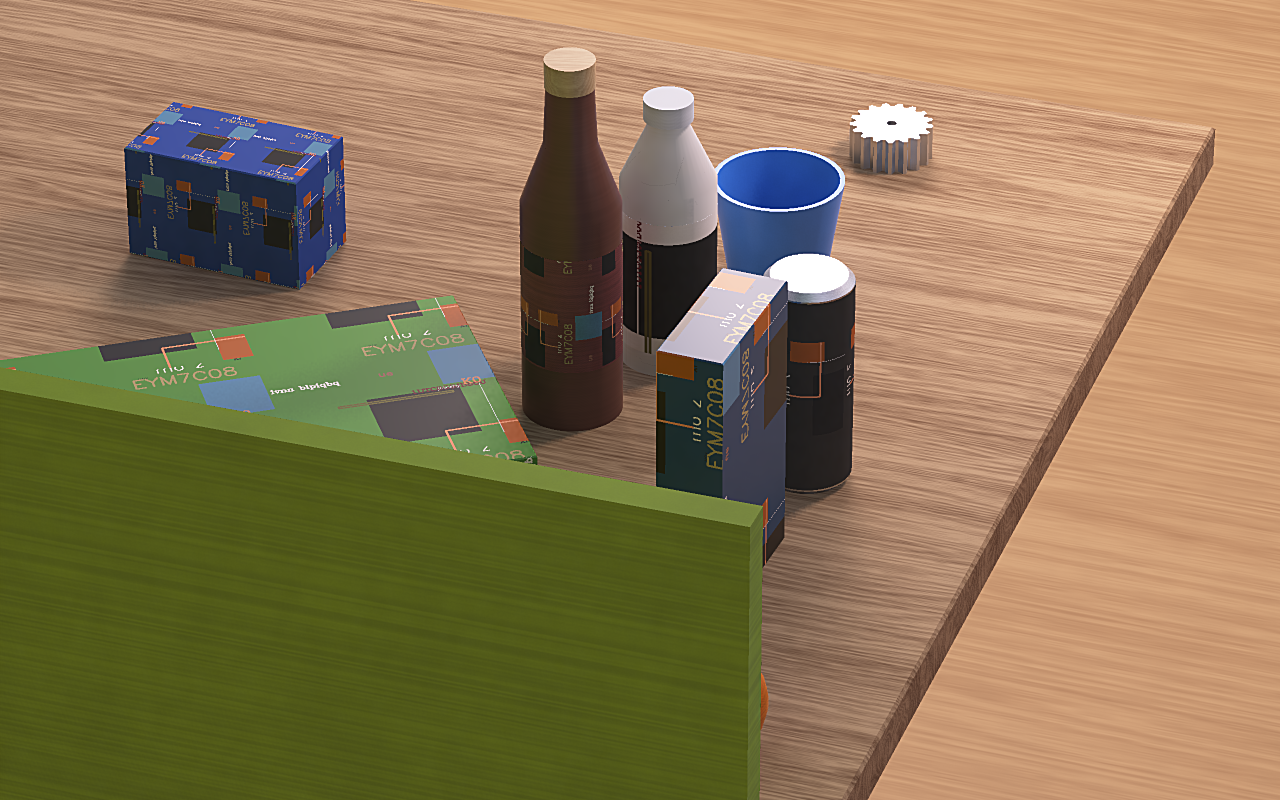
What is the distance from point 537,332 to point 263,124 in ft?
0.96

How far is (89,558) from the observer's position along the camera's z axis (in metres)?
2.84

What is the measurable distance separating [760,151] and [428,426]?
0.35m

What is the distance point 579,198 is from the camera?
3259 mm

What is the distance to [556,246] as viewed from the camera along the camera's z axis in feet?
10.73

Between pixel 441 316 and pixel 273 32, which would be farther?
pixel 273 32

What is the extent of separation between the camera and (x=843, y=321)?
10.559 ft

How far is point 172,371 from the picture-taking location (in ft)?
10.79

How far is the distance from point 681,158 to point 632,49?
438 millimetres

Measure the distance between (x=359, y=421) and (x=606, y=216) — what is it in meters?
0.19

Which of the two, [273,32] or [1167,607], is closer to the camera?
[273,32]

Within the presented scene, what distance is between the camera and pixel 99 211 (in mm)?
3562

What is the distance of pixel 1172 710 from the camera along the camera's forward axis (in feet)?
13.77

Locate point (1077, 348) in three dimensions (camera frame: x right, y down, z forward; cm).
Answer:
(26.4, -3.1, 341.5)

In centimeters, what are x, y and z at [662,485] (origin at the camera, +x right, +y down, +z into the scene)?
(1.2, 4.7, 312.0)

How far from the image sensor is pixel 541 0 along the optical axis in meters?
5.19

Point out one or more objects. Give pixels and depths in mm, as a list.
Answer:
- bottle (571,260): 3273 mm
